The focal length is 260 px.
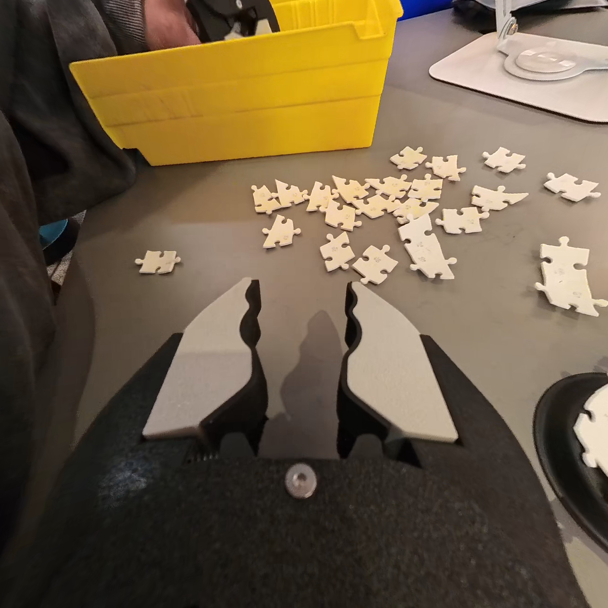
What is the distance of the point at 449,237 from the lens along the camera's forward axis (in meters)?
0.210

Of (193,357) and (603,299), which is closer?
(193,357)

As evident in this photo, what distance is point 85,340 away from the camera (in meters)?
0.201

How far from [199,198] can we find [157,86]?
0.318 feet

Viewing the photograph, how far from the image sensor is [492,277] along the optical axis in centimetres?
18.7

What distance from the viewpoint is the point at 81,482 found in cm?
5.2

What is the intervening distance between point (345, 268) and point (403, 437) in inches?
6.08

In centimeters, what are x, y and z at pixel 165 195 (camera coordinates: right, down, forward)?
(-15.4, -12.0, 28.3)

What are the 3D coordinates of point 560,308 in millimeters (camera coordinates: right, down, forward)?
(171, 3, 169)

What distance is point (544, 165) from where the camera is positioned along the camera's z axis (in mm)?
236

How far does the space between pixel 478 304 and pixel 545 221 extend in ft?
0.335

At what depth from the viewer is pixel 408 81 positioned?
13.59 inches

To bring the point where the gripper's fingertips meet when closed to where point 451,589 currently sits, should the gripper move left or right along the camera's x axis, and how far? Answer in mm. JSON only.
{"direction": "right", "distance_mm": 22}

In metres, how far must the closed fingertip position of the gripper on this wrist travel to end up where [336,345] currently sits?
0.056

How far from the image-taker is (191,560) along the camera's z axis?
1.56 inches

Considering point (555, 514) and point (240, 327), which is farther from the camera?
point (555, 514)

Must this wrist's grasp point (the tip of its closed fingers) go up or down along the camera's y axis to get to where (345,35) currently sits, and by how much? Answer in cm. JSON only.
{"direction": "up", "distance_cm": 19.7}

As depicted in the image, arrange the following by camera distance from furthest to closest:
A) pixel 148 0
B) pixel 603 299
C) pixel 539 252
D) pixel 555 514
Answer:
pixel 148 0 > pixel 539 252 > pixel 603 299 > pixel 555 514

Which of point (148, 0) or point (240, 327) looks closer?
point (240, 327)

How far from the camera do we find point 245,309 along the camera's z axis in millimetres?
101

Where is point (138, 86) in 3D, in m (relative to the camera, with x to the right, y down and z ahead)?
(-0.152, -0.199, 0.234)

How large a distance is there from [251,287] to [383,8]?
31.0 centimetres

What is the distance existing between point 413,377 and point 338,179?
23.2cm

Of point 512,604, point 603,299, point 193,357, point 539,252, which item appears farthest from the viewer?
point 539,252

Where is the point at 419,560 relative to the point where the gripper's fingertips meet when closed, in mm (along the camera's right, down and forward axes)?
(19, 51, -103)

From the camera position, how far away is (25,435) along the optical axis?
0.520ft

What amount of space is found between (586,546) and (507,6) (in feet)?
1.714
